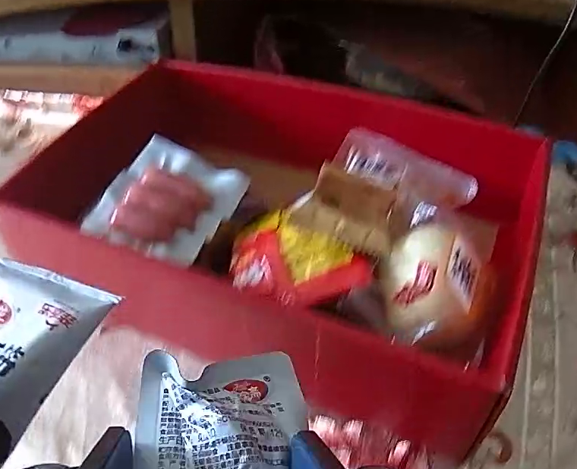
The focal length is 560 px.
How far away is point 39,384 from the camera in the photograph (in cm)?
17.4

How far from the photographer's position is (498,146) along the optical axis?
33.3cm

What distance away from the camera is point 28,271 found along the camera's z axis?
0.660 feet

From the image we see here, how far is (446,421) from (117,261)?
0.546 feet

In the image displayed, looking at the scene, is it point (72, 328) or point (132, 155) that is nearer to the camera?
point (72, 328)

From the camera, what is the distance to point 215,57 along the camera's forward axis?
487 mm

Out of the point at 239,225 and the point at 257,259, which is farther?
the point at 239,225

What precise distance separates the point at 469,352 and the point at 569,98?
0.393 m

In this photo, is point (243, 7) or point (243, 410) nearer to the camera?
point (243, 410)

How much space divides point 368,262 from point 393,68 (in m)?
0.294

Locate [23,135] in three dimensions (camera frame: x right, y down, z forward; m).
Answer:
(-0.233, -0.095, 0.466)

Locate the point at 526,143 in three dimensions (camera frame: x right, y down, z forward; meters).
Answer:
(0.146, -0.058, 0.323)

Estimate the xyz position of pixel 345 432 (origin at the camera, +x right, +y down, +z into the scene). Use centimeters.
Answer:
(2.9, 9.3, 25.8)

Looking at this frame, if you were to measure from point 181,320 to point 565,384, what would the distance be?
0.678 feet

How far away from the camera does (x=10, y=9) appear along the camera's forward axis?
1.358 ft

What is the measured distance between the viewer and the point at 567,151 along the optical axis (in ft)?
1.417

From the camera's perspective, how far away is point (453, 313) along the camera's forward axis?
246 mm

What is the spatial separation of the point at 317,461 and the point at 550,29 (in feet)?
1.798

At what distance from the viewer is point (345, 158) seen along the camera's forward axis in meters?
0.357

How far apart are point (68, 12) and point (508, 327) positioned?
50.0 cm

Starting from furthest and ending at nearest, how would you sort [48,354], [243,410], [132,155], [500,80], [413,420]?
[500,80] > [132,155] > [413,420] > [48,354] > [243,410]

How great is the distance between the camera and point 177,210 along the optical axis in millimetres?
304

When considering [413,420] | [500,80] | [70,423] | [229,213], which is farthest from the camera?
[500,80]
